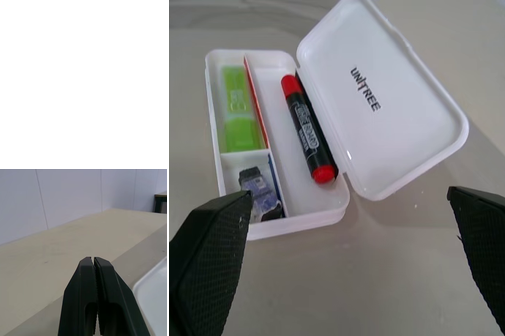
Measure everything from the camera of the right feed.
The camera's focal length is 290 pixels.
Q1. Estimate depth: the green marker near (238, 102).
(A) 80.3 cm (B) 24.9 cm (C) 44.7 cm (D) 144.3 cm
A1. B

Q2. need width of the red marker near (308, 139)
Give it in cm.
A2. 1.9 cm

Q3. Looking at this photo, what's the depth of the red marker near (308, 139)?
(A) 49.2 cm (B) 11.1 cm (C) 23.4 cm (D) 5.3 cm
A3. C

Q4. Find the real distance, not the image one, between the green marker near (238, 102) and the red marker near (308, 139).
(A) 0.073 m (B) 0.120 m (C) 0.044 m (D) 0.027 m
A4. A

